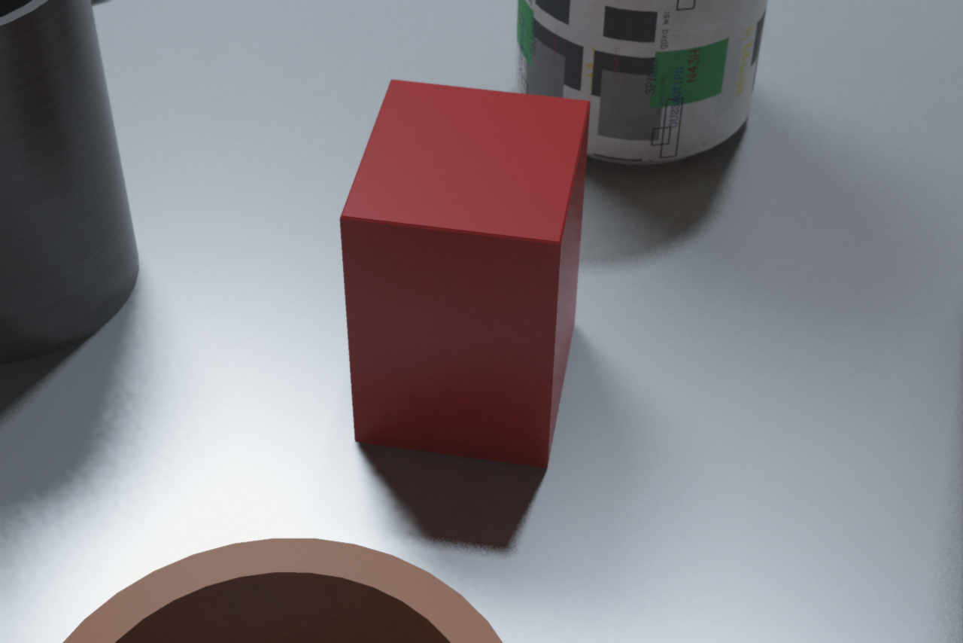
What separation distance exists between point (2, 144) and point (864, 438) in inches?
8.74

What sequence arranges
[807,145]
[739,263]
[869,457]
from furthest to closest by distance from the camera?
1. [807,145]
2. [739,263]
3. [869,457]

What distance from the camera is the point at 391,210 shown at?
0.34 m

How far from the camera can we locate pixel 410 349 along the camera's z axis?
0.37 metres

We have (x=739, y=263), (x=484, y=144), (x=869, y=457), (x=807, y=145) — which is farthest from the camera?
(x=807, y=145)

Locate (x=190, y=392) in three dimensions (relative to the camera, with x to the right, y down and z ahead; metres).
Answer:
(-0.075, 0.018, 0.404)

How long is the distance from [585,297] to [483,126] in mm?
82

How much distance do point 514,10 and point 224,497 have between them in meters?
0.23

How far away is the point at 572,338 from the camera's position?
42.0cm

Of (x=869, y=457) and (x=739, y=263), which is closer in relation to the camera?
(x=869, y=457)

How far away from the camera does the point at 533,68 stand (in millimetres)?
466

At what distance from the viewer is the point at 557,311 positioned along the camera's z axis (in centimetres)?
35.2

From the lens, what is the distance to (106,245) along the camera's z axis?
41.0 centimetres

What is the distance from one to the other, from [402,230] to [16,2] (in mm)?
140

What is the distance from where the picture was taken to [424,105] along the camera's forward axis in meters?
0.37

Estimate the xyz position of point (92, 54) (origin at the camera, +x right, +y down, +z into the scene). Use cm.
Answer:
(-9.5, -6.5, 38.3)

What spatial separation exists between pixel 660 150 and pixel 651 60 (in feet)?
0.11

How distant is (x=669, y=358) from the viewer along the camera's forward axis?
0.41m

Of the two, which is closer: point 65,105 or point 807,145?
point 65,105

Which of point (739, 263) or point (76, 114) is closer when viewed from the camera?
point (76, 114)

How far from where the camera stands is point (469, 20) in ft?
1.74

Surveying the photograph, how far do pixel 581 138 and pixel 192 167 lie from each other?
0.15m

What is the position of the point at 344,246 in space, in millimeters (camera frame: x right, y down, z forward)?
(-30, -17, 347)
